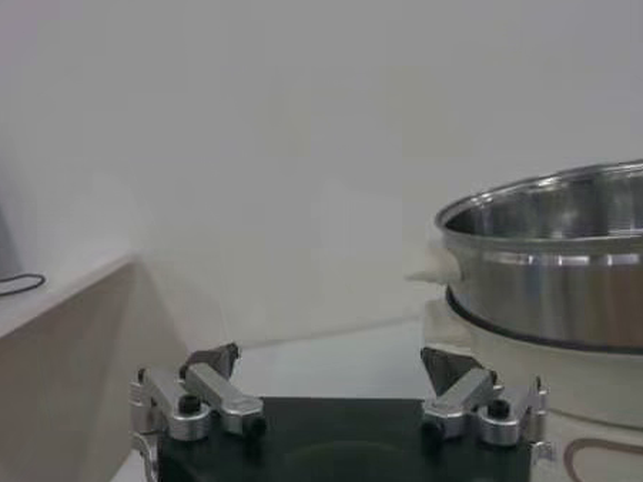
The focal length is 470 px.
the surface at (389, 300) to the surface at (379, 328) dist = 4.9cm
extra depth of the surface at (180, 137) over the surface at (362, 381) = 12.1cm
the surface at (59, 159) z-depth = 77.3cm
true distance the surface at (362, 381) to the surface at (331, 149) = 34.7cm
